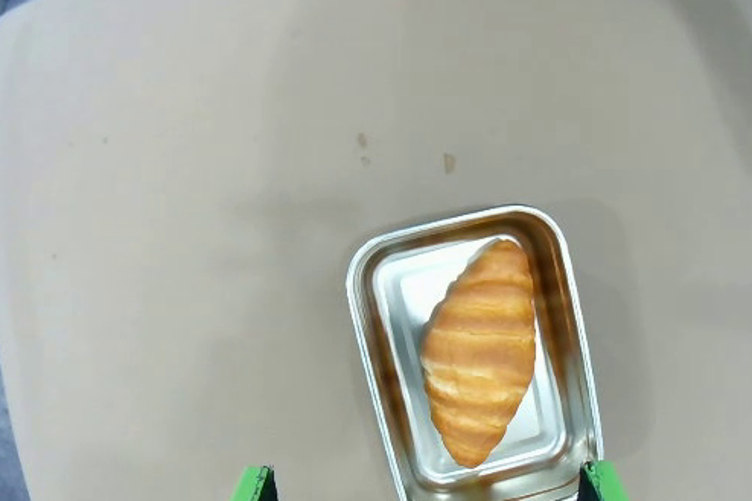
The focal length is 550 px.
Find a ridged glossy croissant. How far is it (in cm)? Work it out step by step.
Pixel: (478, 341)
Edge pixels: (478, 256), (478, 463)
Span in the image = 463 − 256 = 207 px
Real span ≈ 13.1 cm
Distance from the camera = focal length × real span ÷ span in the image = 550 × 13.1 ÷ 207 = 34.8 cm
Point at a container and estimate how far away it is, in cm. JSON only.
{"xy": [404, 270], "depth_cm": 35.5}
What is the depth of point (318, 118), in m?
0.342
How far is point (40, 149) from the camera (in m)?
0.343
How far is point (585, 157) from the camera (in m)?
0.345
